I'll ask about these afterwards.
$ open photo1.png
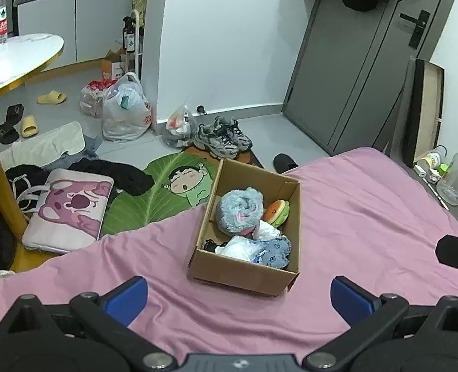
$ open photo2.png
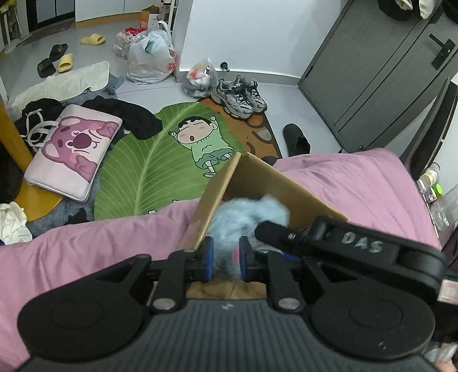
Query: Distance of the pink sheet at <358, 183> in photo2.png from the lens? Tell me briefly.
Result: About 37.0 cm from the camera.
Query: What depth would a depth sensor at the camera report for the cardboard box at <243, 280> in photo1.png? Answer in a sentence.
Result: The cardboard box at <243, 280> in photo1.png sits about 40.1 cm away.
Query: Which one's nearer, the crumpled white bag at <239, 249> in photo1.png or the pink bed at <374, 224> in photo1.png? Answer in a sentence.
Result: That's the crumpled white bag.
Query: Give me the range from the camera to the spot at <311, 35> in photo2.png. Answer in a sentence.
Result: The spot at <311, 35> in photo2.png sits about 99.5 cm away.
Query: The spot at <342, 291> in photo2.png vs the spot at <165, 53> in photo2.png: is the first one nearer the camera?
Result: yes
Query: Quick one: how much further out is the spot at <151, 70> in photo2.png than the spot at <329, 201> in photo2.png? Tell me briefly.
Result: By about 58.6 cm.
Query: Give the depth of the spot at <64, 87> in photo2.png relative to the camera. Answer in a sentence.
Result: I'd estimate 80.9 cm.
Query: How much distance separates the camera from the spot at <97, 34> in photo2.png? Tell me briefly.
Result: Looks like 104.3 cm.
